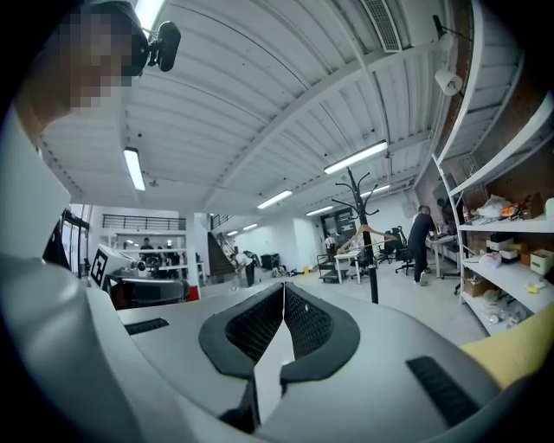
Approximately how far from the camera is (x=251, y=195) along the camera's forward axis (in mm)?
3746

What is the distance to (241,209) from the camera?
4.537 m

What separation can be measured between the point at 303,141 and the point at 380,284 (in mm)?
3417

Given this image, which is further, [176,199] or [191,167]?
[176,199]

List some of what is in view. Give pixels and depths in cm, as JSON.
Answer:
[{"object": "rack", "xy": [372, 260], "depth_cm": 79.5}]

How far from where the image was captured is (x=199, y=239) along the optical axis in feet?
16.478

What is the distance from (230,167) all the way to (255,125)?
1037mm

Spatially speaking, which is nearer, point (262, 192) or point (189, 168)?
point (189, 168)

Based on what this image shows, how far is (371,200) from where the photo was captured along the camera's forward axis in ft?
15.846

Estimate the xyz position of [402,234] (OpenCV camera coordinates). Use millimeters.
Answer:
(3809, 483, 3255)

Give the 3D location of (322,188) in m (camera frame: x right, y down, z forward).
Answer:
(1.322, -1.026, 4.076)

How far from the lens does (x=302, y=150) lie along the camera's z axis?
2.254m

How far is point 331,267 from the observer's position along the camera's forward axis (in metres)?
3.312

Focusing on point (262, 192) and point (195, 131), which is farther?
point (262, 192)

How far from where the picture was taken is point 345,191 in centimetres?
461.4

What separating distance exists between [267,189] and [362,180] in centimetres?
306.0

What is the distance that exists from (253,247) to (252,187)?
11.289 feet

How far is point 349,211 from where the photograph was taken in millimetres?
4951
